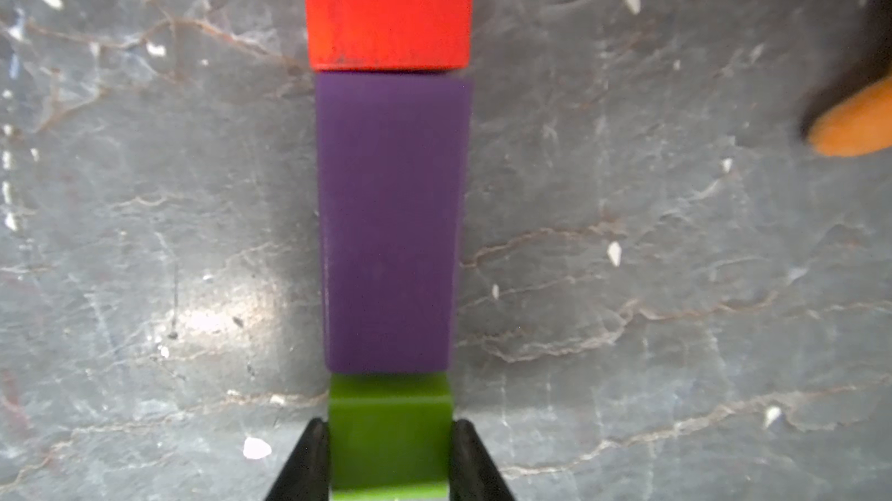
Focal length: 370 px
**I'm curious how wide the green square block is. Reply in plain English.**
The real width of the green square block is roughly 2.8 cm.

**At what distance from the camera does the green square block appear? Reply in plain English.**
The z-distance from the camera to the green square block is 8.6 cm.

